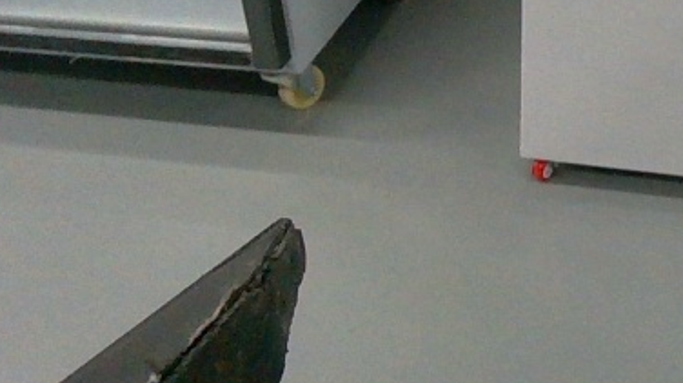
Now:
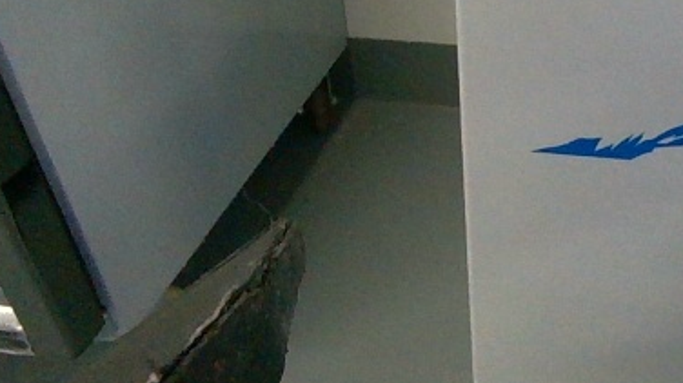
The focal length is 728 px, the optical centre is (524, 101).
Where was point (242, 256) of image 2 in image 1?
on the gripper
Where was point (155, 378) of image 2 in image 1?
on the gripper
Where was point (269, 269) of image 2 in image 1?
on the gripper
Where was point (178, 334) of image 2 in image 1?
on the gripper
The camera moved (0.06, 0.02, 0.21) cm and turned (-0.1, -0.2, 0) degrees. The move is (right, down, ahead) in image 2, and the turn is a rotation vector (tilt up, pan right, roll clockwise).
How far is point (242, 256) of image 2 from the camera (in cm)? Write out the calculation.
Same point in image 1: it moves with the camera, so can't triangulate
Estimated depth ~ 8.6 cm
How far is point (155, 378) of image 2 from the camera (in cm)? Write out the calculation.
Same point in image 1: it moves with the camera, so can't triangulate
Estimated depth ~ 6.8 cm
